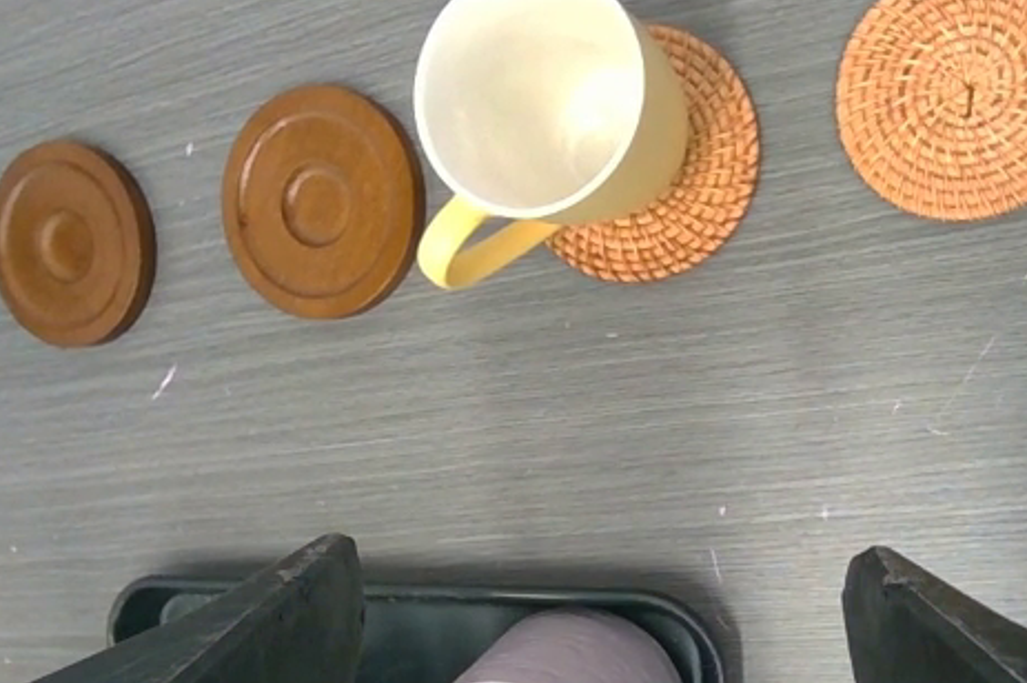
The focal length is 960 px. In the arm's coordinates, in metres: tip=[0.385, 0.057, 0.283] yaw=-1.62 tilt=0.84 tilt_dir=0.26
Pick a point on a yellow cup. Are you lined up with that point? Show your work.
Yellow cup: at (551, 94)
Where the gripper would land if lowered vertically: (820, 435)
Error right in the picture ~ -0.098 m
Error up in the picture ~ 0.134 m
Picture right, in the arm's axes = (cos(yaw), sin(yaw)) = (cos(-1.62), sin(-1.62)) = (-0.049, -0.999)
Picture up, in the arm's axes = (-sin(yaw), cos(yaw)) = (0.999, -0.049)
Move = error right * picture right + error up * picture up = -0.098 * (-0.049, -0.999) + 0.134 * (0.999, -0.049) = (0.139, 0.091) m
Target = tip + move = (0.385, 0.057) + (0.139, 0.091) = (0.524, 0.148) m
Distance to move = sqrt(0.139**2 + 0.091**2) = 0.166 m
Lined up (within 0.02 m)? 0.166 >= 0.02, so no
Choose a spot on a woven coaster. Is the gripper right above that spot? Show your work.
Woven coaster: at (974, 83)
Where the gripper would land if lowered vertically: (820, 435)
Error right in the picture ~ 0.058 m
Error up in the picture ~ 0.137 m
Picture right, in the arm's axes = (cos(yaw), sin(yaw)) = (cos(-1.62), sin(-1.62)) = (-0.049, -0.999)
Picture up, in the arm's axes = (-sin(yaw), cos(yaw)) = (0.999, -0.049)
Move = error right * picture right + error up * picture up = 0.058 * (-0.049, -0.999) + 0.137 * (0.999, -0.049) = (0.134, -0.065) m
Target = tip + move = (0.385, 0.057) + (0.134, -0.065) = (0.519, -0.008) m
Distance to move = sqrt(0.134**2 + (-0.065)**2) = 0.149 m
Lined up (within 0.02 m)? 0.149 >= 0.02, so no
